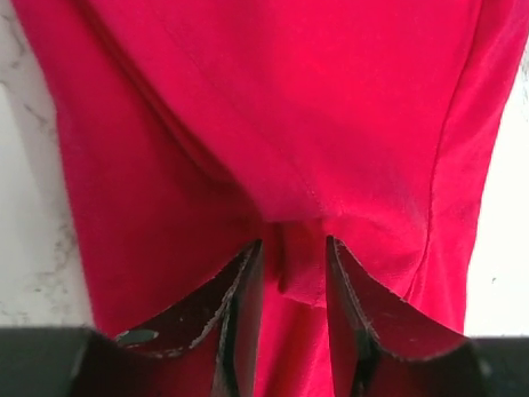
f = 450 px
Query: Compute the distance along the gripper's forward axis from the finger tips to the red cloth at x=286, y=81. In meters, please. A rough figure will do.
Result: Approximately 0.04 m.
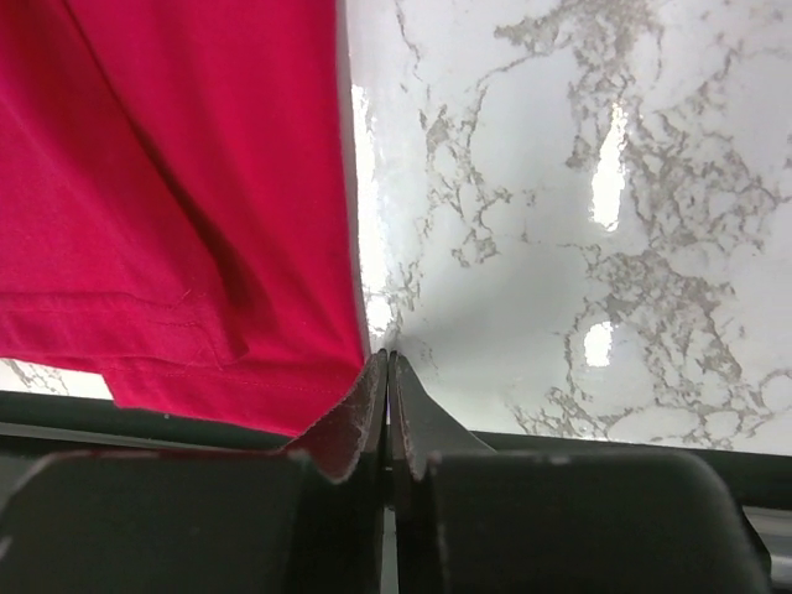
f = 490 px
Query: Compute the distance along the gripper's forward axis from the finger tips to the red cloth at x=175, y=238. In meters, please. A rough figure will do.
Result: Approximately 0.03 m.
